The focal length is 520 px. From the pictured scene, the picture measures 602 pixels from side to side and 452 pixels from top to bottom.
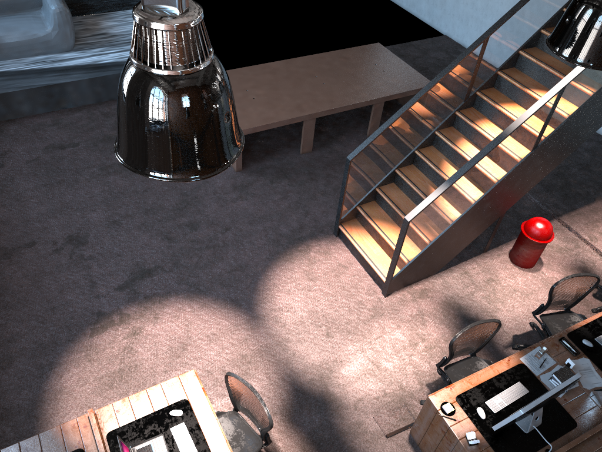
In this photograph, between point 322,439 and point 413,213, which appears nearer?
point 322,439

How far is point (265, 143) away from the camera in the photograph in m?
8.41

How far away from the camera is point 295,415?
5.17 m

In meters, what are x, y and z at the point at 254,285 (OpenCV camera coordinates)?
(-0.56, 0.72, 6.30)

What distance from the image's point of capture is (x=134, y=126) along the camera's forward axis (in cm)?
162

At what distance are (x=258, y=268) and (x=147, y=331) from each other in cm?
153

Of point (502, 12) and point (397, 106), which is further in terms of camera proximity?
point (502, 12)

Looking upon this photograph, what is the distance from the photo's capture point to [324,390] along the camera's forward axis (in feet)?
17.7

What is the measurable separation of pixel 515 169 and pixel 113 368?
4.88 metres

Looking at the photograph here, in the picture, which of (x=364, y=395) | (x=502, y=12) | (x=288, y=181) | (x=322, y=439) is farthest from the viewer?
(x=502, y=12)

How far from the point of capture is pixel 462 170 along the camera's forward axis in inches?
212

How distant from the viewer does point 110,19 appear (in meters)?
10.1

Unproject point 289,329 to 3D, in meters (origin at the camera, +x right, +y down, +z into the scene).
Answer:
(-0.13, 1.16, 5.88)

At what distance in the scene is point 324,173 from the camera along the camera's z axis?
314 inches

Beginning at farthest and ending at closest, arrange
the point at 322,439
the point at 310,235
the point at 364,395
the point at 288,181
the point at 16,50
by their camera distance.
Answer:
the point at 16,50 → the point at 288,181 → the point at 310,235 → the point at 364,395 → the point at 322,439

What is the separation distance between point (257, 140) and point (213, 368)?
13.6 ft

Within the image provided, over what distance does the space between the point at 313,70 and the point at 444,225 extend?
13.4 ft

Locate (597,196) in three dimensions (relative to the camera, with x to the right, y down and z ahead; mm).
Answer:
(4600, -461, 8102)

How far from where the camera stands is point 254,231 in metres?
6.96

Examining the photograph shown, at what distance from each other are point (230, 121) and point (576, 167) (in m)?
8.43

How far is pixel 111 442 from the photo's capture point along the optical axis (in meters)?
4.11

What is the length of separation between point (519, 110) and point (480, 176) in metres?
1.23

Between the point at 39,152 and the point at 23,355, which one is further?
the point at 39,152
